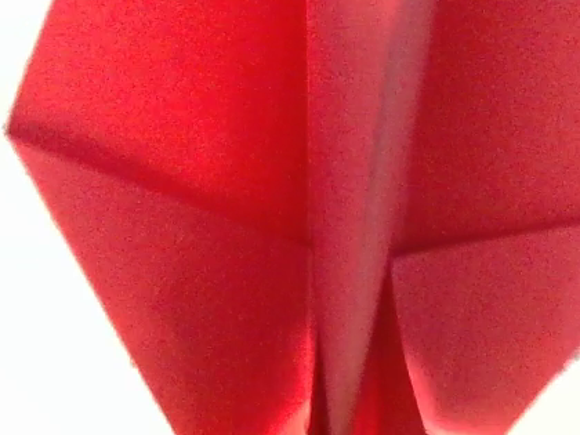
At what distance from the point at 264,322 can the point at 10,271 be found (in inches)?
2.10

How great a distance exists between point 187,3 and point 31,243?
0.180ft

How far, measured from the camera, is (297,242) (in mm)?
94

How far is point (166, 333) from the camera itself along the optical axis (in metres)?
0.088

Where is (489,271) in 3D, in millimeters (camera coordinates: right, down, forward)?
(34, 9, 89)

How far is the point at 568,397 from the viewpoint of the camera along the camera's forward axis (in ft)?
0.331

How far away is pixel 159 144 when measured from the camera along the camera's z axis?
88mm

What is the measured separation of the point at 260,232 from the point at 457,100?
0.039 metres

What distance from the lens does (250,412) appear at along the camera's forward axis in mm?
93

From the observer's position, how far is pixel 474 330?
0.090 meters

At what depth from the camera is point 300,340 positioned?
0.310ft

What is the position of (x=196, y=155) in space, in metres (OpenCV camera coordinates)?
(-0.015, -0.010, 0.089)

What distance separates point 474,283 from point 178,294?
49 mm

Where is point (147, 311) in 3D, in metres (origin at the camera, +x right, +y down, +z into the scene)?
(-0.022, 0.015, 0.087)

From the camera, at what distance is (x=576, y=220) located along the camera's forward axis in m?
0.087

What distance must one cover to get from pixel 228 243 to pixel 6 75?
5.1cm

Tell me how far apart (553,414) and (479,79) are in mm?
68

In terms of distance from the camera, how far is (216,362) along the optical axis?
9.1cm
